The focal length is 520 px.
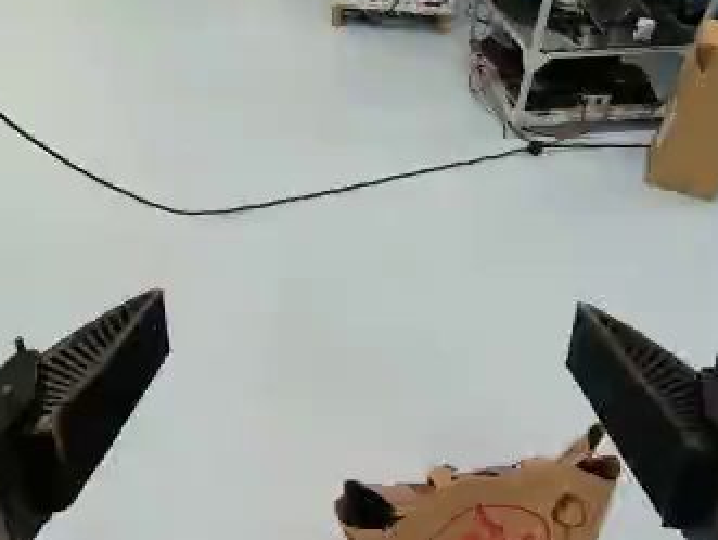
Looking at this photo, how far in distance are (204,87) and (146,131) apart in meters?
0.305

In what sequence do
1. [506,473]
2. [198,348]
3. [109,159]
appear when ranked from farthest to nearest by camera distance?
[109,159]
[198,348]
[506,473]

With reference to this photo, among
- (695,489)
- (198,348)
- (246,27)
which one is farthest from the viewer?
(246,27)

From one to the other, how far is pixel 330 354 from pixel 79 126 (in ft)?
3.873

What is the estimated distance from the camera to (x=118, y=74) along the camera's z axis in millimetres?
1863

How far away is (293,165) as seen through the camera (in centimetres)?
154.3

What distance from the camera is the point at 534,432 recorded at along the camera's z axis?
1053 mm

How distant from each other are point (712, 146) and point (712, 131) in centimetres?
4.8

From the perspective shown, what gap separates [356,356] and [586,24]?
1.226 m

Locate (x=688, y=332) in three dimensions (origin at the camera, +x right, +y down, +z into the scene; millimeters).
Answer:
(757, 139, 1202)

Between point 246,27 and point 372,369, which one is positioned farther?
point 246,27

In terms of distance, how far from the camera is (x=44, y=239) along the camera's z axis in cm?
133.5

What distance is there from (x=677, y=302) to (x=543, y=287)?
1.054 feet

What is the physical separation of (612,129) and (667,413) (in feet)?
6.030

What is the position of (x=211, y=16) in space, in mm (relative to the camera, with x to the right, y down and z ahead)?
(-665, -1145, 2194)

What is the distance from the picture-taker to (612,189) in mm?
1505

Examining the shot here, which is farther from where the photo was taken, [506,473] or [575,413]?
[575,413]

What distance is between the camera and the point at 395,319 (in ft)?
3.963

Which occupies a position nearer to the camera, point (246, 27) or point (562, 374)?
point (562, 374)

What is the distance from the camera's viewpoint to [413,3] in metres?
2.052

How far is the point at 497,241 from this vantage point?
1.368 m

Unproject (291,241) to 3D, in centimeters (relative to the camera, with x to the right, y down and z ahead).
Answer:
(-17.4, -8.0, 135.3)

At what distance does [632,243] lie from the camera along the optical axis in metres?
1.368
